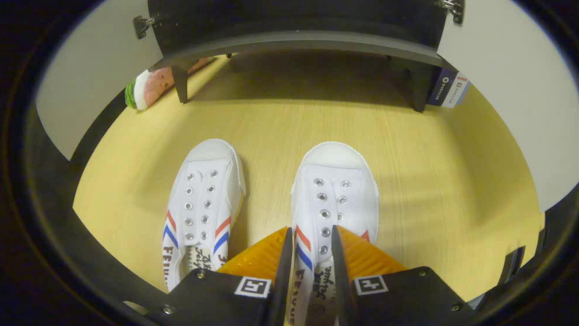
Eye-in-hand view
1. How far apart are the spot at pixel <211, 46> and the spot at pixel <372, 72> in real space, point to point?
33.0 centimetres
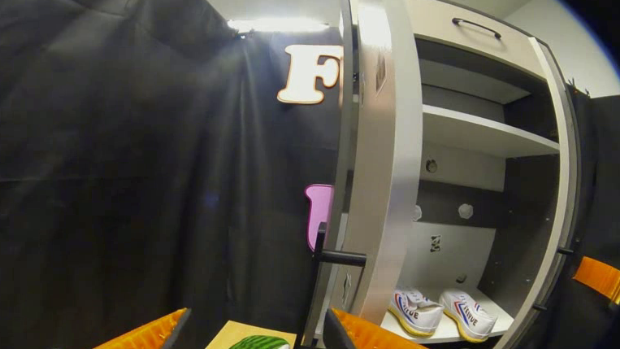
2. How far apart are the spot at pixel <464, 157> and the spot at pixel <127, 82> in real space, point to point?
73.7 centimetres
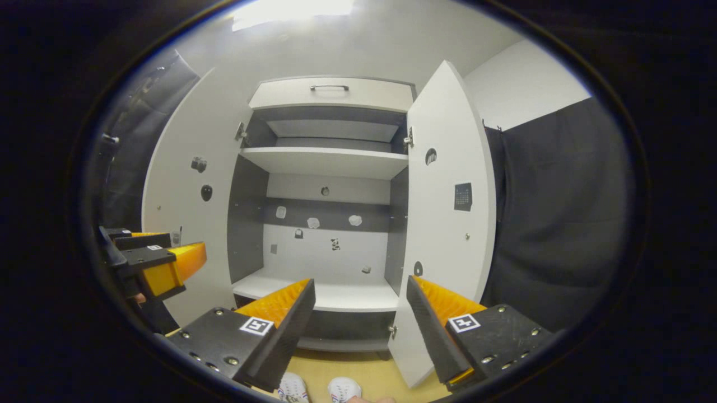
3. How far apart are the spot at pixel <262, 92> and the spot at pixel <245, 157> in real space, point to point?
25.1 centimetres
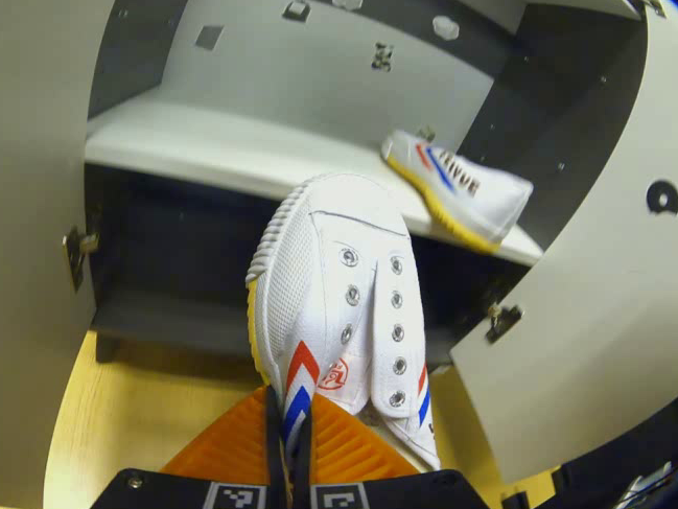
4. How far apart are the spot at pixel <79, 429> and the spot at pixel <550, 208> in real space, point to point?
57.1 centimetres
